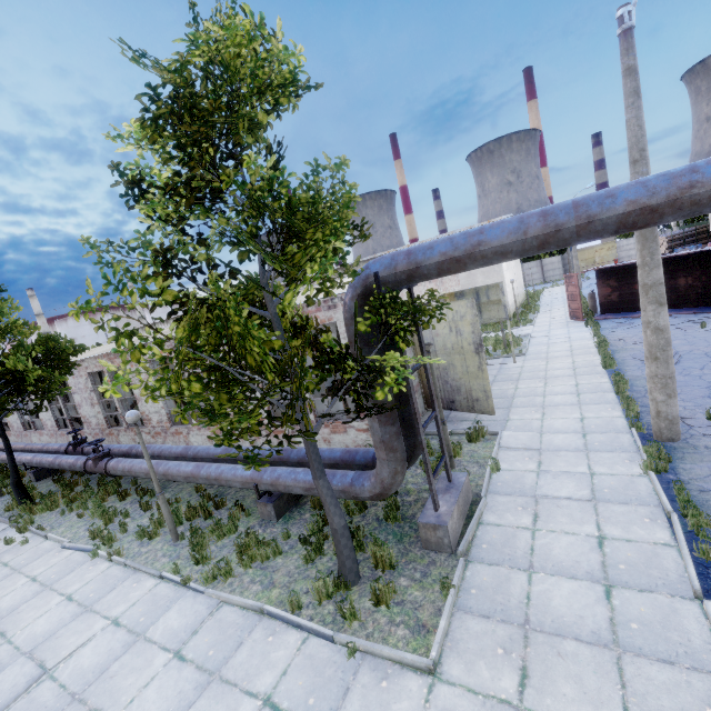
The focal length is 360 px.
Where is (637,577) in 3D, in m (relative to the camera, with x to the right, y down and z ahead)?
(4.07, 3.20, 5.14)

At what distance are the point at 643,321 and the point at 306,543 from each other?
884cm

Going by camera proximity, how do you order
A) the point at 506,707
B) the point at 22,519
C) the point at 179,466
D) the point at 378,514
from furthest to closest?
the point at 22,519, the point at 179,466, the point at 378,514, the point at 506,707

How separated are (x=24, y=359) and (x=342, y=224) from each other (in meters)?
14.5

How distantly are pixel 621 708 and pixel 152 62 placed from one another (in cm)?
913

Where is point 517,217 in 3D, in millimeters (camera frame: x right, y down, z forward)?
(2163, -1851, 4758)

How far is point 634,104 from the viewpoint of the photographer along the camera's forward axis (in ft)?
23.1

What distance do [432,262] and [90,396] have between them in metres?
20.7

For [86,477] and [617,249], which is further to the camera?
[617,249]

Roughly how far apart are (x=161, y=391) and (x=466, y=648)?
5.07 metres

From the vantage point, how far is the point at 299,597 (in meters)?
5.93

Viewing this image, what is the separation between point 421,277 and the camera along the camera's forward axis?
553 centimetres

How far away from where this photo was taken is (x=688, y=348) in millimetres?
13602

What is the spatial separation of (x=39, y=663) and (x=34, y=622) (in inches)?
57.6

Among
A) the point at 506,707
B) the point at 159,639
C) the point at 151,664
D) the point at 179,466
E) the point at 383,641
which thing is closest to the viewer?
the point at 506,707

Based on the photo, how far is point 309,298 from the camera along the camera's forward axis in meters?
6.13

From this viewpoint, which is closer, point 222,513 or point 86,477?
point 222,513

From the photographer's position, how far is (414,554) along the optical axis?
259 inches

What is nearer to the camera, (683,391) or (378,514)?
(378,514)

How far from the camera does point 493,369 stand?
16.9 meters

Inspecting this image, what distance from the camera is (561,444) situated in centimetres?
905

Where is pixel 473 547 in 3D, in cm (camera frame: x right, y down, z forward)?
(214, 346, 642)

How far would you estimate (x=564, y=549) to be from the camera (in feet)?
19.4
